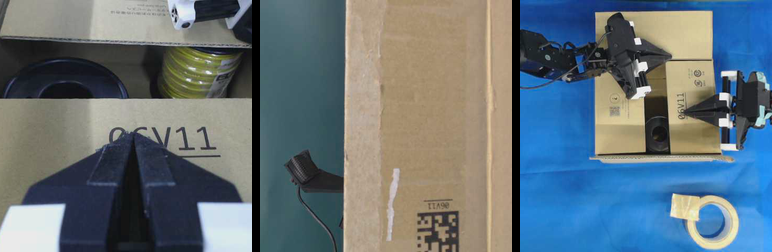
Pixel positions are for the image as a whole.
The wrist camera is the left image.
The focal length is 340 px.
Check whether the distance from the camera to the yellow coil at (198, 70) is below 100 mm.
No
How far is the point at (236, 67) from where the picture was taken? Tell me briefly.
Somewhere near 288 mm.
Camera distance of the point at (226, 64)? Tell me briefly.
The depth is 272 mm.
